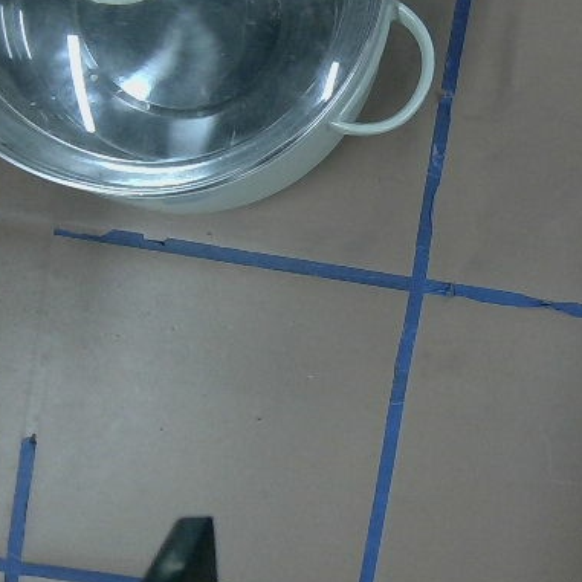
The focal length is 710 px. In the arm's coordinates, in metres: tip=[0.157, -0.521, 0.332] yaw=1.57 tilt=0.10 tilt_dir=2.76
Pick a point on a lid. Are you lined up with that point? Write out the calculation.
Lid: at (129, 49)
Spot straight below the gripper: (373, 356)
Error right in the picture ≈ -0.139 m
Error up in the picture ≈ 0.188 m
Picture right, in the arm's axes = (cos(yaw), sin(yaw)) = (cos(1.57), sin(1.57)) = (0.001, 1.000)
Picture up, in the arm's axes = (-sin(yaw), cos(yaw)) = (-1.000, 0.001)
Move = error right × picture right + error up × picture up = -0.139 × (0.001, 1.000) + 0.188 × (-1.000, 0.001) = (-0.188, -0.139) m
Target = tip + move = (0.157, -0.521) + (-0.188, -0.139) = (-0.031, -0.660) m
Length of the move = √((-0.188)² + (-0.139)²) = 0.234 m
Lined up (within 0.02 m)? 0.234 ≥ 0.02, so no
